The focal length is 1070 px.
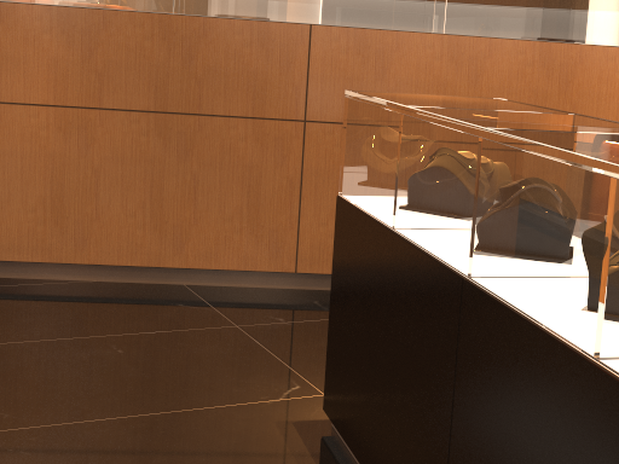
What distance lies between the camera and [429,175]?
290cm

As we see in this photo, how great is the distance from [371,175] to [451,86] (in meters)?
2.44

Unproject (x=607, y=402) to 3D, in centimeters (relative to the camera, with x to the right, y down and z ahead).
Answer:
(54, 31, 194)

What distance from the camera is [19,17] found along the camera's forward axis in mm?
5568

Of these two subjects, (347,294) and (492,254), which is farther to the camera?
(347,294)

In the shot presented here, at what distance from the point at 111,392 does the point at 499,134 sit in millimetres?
2297

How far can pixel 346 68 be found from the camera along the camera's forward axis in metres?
5.68

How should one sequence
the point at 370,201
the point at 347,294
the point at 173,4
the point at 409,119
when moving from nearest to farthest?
the point at 409,119
the point at 370,201
the point at 347,294
the point at 173,4

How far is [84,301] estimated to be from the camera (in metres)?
5.49

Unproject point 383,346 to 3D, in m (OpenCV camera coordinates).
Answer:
(0.23, 0.34, 3.26)

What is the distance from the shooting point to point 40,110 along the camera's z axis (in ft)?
18.6

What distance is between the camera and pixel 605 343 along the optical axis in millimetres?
1960

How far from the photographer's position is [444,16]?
5.66 metres

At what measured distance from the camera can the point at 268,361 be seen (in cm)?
467

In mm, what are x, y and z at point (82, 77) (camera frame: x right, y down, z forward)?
(-1167, -801, 5637)

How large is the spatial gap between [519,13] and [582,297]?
390 cm

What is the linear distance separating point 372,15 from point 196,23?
926mm

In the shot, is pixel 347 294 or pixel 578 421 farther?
pixel 347 294

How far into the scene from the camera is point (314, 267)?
588 cm

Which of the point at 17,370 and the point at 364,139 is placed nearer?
the point at 364,139

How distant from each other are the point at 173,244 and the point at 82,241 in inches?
18.5

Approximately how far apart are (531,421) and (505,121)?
34.6 inches

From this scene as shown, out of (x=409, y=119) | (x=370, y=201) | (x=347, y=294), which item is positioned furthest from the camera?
(x=347, y=294)
